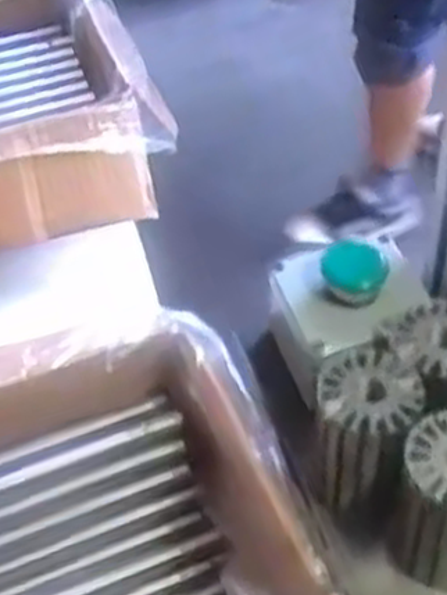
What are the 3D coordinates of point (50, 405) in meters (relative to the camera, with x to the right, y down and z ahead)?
(-0.107, 0.066, 0.659)

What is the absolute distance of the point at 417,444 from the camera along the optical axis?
540 mm

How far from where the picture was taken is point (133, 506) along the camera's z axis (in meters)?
0.674

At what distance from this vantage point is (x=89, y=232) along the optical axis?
2.799ft

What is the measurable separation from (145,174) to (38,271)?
0.122 m

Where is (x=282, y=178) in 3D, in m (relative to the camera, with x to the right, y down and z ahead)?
(0.119, -0.241, 2.137)

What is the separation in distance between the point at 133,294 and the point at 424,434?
38.1 centimetres

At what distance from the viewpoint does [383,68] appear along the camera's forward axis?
171.3 centimetres

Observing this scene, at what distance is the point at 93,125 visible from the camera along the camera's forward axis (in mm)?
837

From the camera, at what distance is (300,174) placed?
6.998 feet

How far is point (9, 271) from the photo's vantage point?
85.6 cm

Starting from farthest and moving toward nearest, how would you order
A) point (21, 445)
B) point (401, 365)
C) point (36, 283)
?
1. point (36, 283)
2. point (21, 445)
3. point (401, 365)

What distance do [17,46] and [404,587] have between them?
0.602 m

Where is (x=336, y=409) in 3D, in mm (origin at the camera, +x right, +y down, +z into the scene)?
(57, 56, 557)

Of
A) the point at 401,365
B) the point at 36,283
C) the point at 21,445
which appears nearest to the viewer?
the point at 401,365

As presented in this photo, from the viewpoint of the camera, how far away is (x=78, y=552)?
66.6 cm

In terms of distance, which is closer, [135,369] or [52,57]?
[135,369]

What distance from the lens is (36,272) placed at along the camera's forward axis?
2.822ft

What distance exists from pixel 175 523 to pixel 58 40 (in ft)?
1.543

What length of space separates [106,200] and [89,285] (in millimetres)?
80

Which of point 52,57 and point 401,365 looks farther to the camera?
point 52,57

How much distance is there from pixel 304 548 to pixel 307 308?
0.438 feet

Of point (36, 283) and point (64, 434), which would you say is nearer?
point (64, 434)
